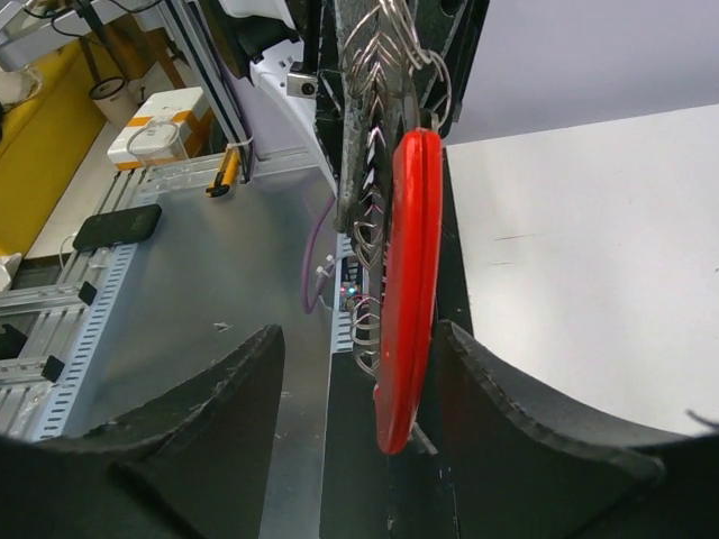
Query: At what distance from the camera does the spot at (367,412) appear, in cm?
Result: 50.9 centimetres
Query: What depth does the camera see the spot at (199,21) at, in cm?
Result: 68.0 centimetres
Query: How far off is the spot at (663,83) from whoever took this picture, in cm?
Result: 73.3 centimetres
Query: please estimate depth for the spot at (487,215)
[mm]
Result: 656 millimetres
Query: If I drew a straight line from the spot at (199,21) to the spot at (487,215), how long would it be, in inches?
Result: 19.0 inches
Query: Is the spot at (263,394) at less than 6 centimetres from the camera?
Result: no
